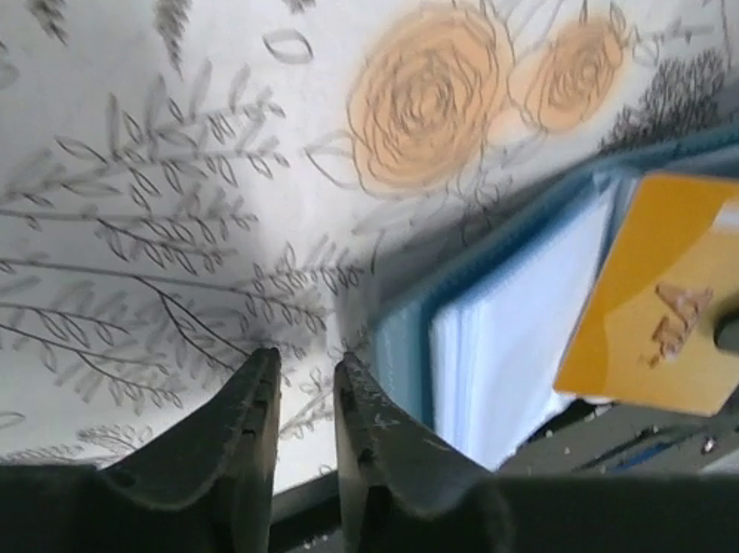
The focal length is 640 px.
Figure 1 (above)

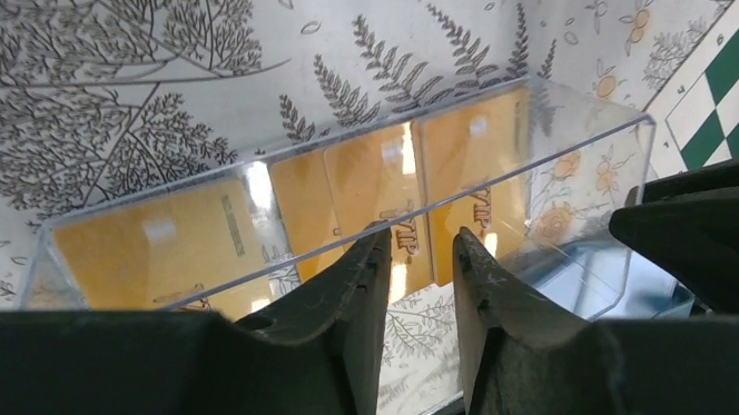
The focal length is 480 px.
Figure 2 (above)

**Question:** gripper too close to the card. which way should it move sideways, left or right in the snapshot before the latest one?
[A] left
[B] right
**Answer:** [A]

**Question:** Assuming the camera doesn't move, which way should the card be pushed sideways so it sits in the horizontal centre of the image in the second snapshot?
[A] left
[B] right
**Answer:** [B]

